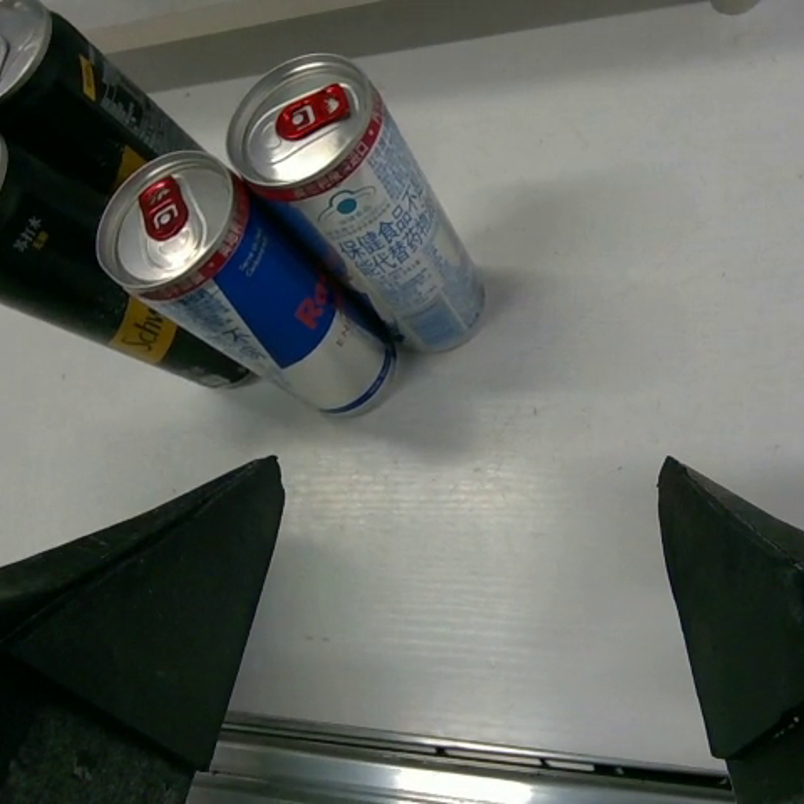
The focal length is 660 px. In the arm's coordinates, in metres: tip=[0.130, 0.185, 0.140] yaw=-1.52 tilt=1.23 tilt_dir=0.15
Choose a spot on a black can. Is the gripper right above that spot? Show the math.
Black can: pixel (17, 221)
Where the gripper would land: (575, 548)
Offset right in the image ≈ -0.155 m
Offset up in the image ≈ 0.094 m
Image right, in the arm's axes = (cos(yaw), sin(yaw)) = (cos(-1.52), sin(-1.52)) = (0.051, -0.999)
Image up, in the arm's axes = (-sin(yaw), cos(yaw)) = (0.999, 0.051)
Move = offset right × image right + offset up × image up = -0.155 × (0.051, -0.999) + 0.094 × (0.999, 0.051) = (0.086, 0.160) m
Goal = tip + move = (0.130, 0.185) + (0.086, 0.160) = (0.216, 0.345) m
Distance to move = √(0.086² + 0.160²) = 0.182 m
Lined up (within 0.02 m)? 0.182 ≥ 0.02, so no
